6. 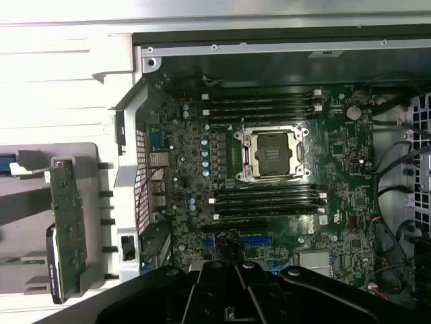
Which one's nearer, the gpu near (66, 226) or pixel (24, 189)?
The gpu near (66, 226)
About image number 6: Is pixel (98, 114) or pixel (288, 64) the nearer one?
Pixel (288, 64)
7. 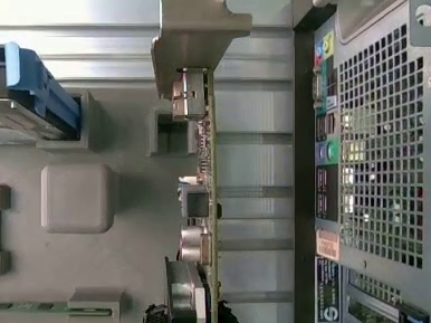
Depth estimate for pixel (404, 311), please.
Approx. 204 millimetres
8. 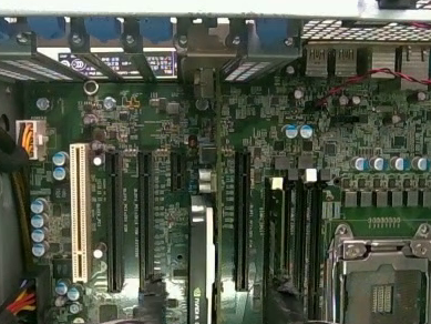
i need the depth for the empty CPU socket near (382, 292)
Approx. 296 millimetres
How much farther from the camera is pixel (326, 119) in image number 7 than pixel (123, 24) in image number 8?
144 millimetres
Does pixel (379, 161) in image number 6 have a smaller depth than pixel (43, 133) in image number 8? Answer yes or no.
No
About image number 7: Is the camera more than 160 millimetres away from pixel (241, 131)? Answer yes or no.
Yes
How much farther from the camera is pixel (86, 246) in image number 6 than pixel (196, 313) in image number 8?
140 millimetres
